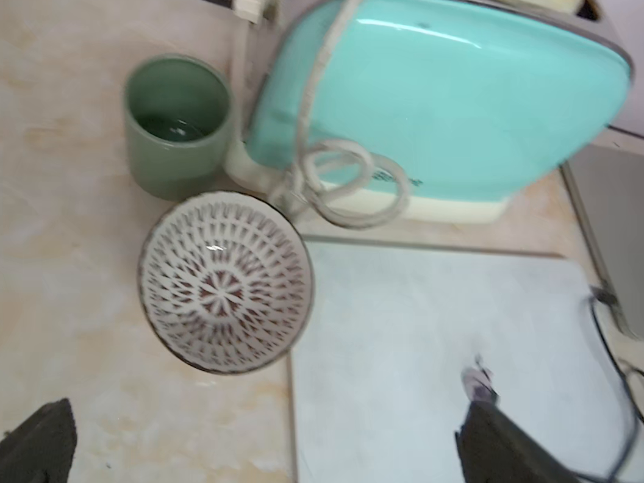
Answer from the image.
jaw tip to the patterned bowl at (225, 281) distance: 207 millimetres.
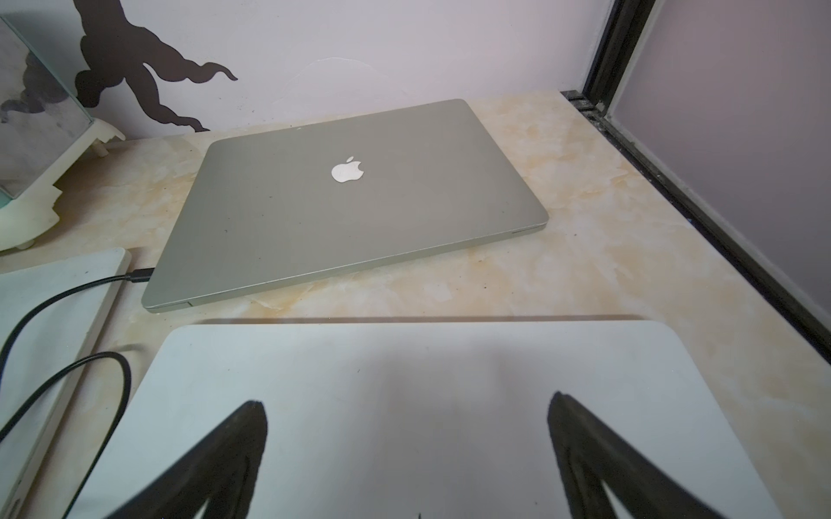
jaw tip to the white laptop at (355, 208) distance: 183 millimetres.
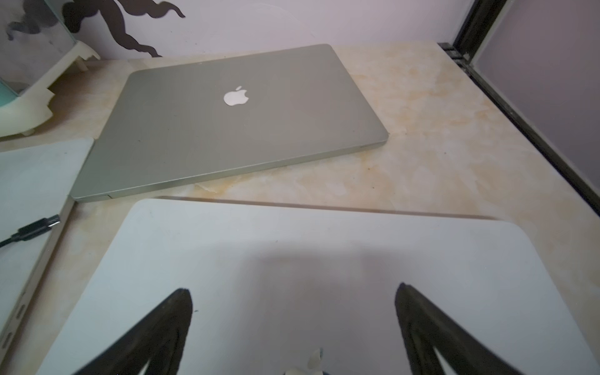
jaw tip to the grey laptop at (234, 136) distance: 177 millimetres.
